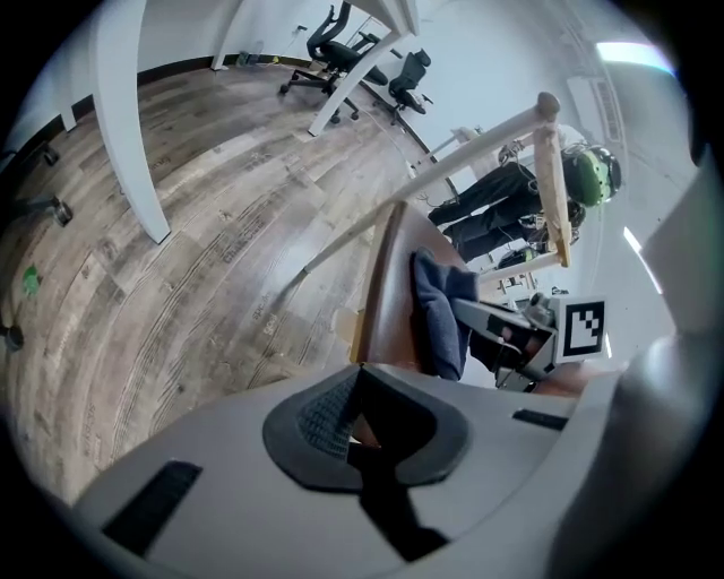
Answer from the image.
[INFO] the spot at (x=273, y=169) behind the spot at (x=505, y=320) (depth) (mm): 416
[INFO] viewer distance to the spot at (x=239, y=143) (mm): 483
[INFO] farther from viewpoint the spot at (x=289, y=340) vs the spot at (x=338, y=283): spot at (x=338, y=283)
[INFO] estimated 3D distance, the spot at (x=313, y=311) to the spot at (x=338, y=283) (mm): 150
